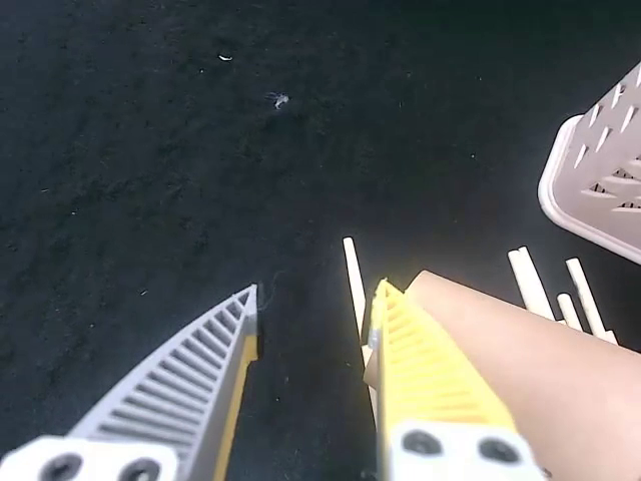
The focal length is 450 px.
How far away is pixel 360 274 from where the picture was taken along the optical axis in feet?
0.724

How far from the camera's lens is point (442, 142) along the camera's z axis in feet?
0.808

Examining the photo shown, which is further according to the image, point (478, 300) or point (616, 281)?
point (616, 281)

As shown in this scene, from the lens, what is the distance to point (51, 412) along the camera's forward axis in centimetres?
19.4

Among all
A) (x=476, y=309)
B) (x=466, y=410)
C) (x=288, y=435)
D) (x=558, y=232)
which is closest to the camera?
(x=466, y=410)

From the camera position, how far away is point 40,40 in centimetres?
25.8

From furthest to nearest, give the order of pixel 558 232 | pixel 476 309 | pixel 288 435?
1. pixel 558 232
2. pixel 288 435
3. pixel 476 309

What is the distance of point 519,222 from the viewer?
0.765ft

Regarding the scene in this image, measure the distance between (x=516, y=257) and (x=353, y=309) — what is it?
0.086 metres

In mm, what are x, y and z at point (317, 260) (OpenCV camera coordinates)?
(4, 13, 222)

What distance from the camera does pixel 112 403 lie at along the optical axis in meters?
0.083

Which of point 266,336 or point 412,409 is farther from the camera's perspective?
point 266,336

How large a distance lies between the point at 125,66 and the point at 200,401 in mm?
224

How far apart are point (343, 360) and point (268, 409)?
3.9 centimetres

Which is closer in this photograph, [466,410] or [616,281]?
[466,410]

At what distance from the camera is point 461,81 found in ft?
0.851

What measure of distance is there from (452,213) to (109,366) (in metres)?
0.178

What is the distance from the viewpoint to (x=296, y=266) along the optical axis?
221 mm

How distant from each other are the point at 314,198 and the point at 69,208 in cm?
12.1

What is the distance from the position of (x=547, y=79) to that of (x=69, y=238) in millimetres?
271

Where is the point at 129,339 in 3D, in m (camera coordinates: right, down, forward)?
(-0.080, 0.047, 0.205)

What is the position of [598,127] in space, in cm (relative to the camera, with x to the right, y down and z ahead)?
(13.4, -4.9, 21.1)

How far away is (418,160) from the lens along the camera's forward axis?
24.3 centimetres
